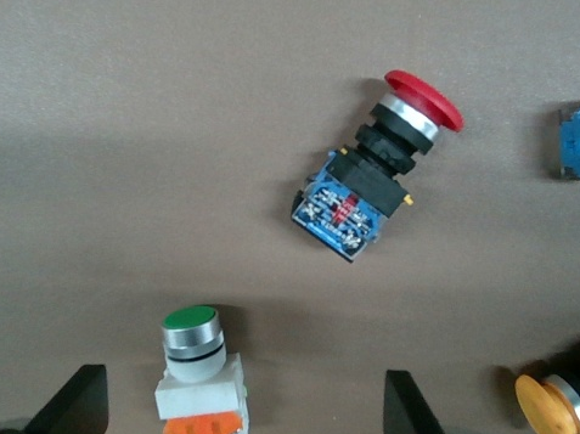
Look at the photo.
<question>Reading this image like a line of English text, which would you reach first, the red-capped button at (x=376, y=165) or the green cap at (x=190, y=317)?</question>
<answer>The green cap</answer>
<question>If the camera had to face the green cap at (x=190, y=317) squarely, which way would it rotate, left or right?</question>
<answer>Left</answer>
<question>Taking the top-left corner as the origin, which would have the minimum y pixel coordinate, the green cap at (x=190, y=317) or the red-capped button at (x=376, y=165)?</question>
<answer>The red-capped button</answer>
